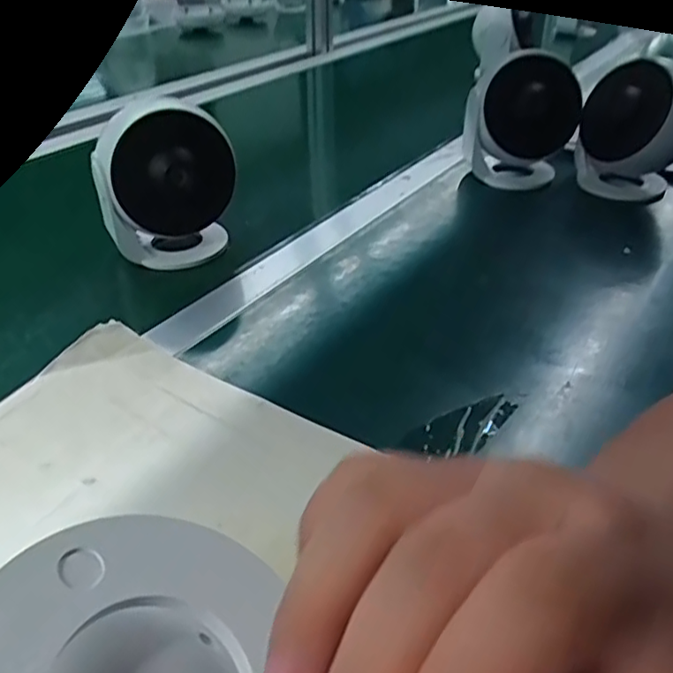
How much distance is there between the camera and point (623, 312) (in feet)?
1.637

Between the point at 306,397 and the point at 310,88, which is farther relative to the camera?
the point at 310,88

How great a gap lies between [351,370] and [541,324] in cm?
16.0

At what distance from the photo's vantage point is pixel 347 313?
502 mm

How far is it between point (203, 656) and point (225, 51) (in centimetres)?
159.4

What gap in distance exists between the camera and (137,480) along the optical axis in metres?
0.355

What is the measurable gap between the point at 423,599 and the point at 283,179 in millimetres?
1446

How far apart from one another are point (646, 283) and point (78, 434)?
18.48 inches

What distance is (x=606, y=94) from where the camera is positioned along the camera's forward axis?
63.5cm

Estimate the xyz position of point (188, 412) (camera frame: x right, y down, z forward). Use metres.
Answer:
(-0.094, 0.048, 0.397)

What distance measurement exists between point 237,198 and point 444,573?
152.7cm

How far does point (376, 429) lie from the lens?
15.21 inches

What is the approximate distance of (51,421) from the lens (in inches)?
15.33

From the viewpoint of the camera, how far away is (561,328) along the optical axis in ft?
1.575

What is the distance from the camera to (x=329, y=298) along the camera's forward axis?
0.518 meters

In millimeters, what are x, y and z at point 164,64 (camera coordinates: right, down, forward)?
(-449, -712, 1638)

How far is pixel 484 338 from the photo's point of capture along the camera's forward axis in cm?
46.8

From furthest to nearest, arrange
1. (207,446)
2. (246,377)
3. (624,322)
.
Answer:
1. (624,322)
2. (246,377)
3. (207,446)

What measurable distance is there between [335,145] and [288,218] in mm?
240

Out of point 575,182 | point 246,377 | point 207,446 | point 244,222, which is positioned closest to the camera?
point 207,446

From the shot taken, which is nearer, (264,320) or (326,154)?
(264,320)

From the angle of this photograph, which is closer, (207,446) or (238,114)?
(207,446)

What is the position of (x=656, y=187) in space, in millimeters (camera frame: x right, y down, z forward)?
(356, -165, 696)
